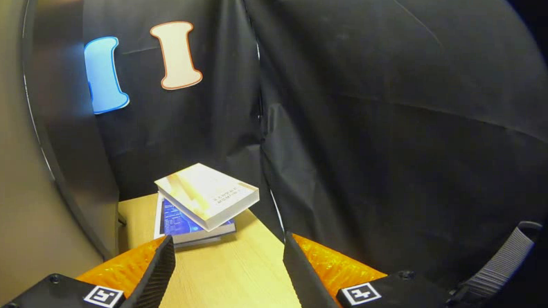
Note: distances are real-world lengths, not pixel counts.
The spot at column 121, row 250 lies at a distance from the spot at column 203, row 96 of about 0.663 m.
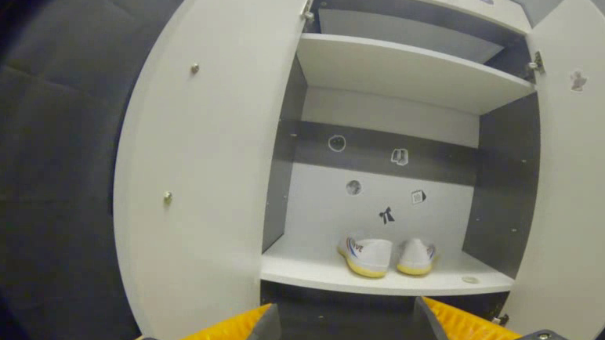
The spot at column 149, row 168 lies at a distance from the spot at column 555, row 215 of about 0.548 m.
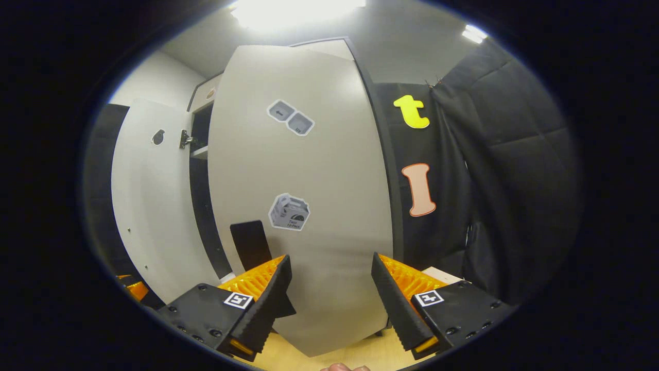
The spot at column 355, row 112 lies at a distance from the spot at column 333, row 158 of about 0.097 m.
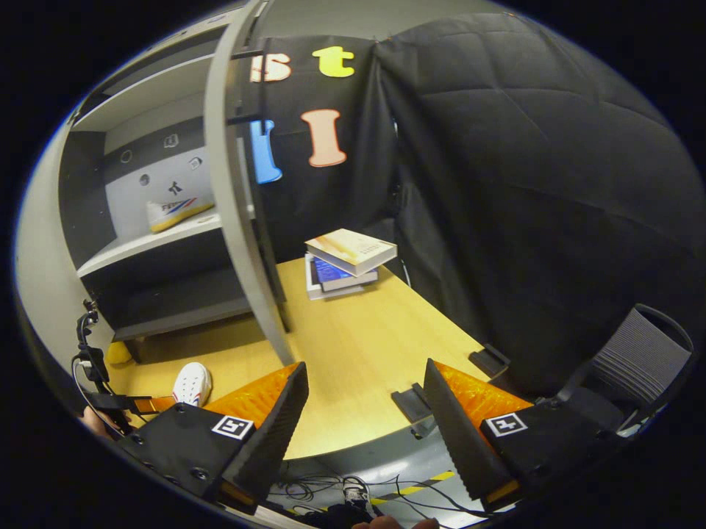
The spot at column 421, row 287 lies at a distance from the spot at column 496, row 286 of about 0.379 m.
